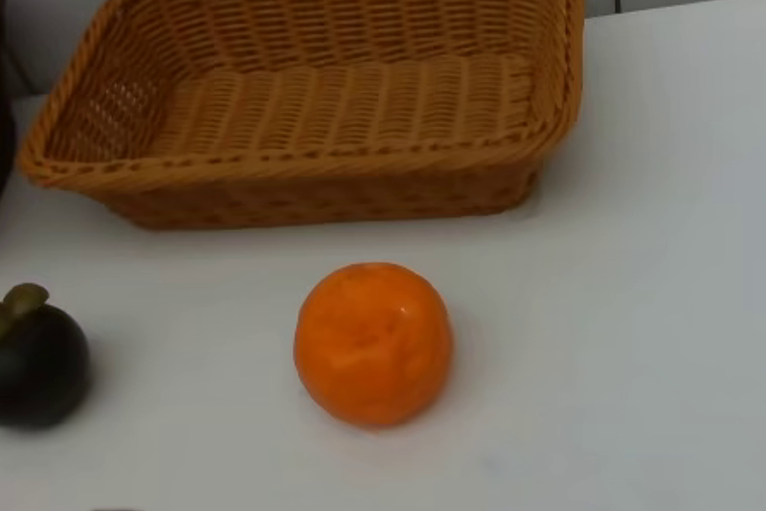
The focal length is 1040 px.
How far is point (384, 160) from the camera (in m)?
0.51
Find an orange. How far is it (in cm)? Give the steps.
Position in the image: (372, 338)
Edge pixels: (372, 263), (372, 427)
Size in the image = 427 - 263 = 164 px
Physical size ≈ 7.4 cm
Depth = focal length × physical size / size in the image = 1040 × 7.4 / 164 = 46.9 cm
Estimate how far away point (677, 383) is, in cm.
47.0
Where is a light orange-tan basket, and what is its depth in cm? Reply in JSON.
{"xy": [403, 88], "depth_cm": 64.6}
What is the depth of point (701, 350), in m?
0.48
